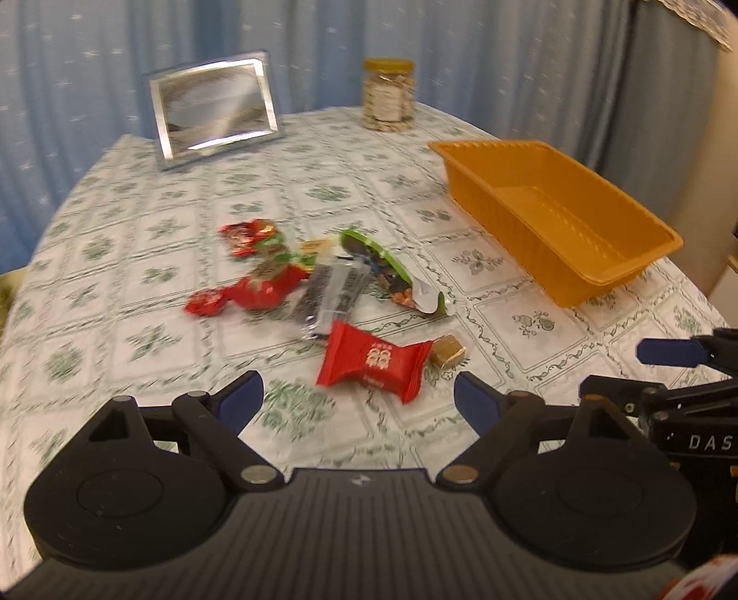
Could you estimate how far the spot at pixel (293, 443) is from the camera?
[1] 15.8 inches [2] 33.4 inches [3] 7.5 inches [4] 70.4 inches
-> 3
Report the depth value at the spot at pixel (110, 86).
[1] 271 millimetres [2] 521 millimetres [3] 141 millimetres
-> 2
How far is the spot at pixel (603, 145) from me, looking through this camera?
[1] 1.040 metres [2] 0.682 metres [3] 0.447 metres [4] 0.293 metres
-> 1
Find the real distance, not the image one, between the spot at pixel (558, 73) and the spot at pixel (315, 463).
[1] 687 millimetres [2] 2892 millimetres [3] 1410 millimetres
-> 3
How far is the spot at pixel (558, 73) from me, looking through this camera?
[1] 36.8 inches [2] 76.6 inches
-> 1
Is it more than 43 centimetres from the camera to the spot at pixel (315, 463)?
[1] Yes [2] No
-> 2
